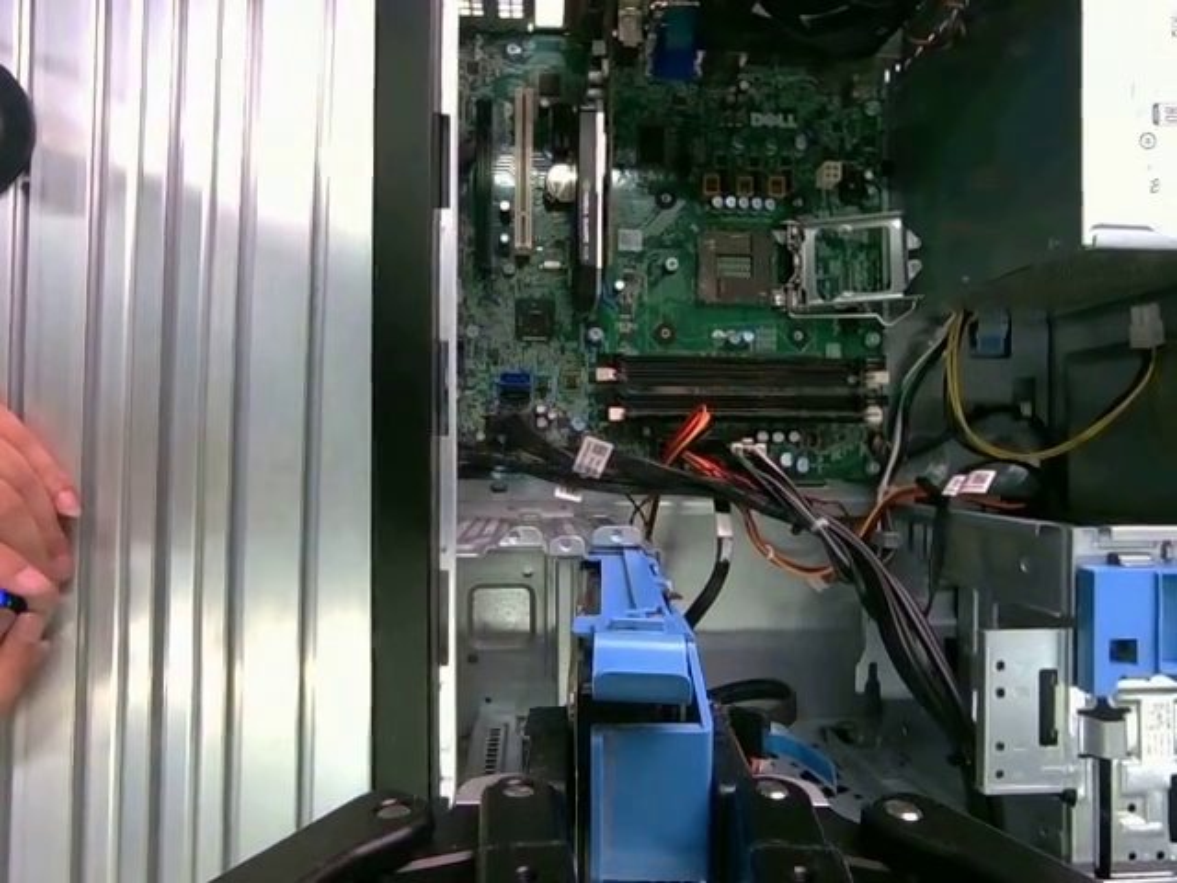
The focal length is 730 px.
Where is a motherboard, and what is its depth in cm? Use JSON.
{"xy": [648, 317], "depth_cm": 39.9}
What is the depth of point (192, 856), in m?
0.397
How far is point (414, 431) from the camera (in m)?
0.235
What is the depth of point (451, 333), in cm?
24.2
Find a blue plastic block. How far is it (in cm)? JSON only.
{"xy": [1126, 606], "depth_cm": 25.9}
